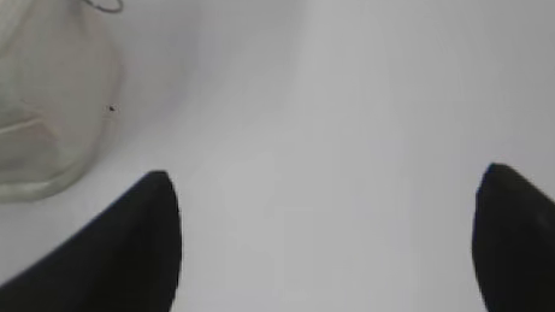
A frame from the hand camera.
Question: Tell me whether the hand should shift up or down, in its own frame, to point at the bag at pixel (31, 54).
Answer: Down

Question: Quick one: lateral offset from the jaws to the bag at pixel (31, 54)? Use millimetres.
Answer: 147 millimetres to the left

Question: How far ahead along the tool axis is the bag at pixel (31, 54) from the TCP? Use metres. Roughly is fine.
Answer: Around 0.19 metres

